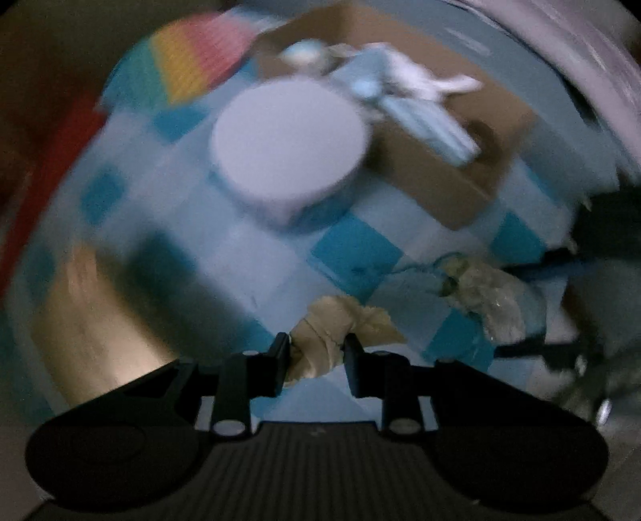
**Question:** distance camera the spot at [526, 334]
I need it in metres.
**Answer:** Around 0.12 m

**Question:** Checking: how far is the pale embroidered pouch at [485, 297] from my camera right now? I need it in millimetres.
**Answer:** Around 123 mm

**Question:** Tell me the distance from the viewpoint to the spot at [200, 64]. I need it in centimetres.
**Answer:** Around 26 cm

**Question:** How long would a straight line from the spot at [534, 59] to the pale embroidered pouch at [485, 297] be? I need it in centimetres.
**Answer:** Around 79 cm

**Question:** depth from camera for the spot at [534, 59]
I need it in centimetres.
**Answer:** Around 46 cm

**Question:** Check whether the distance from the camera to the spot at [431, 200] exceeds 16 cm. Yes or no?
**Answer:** Yes

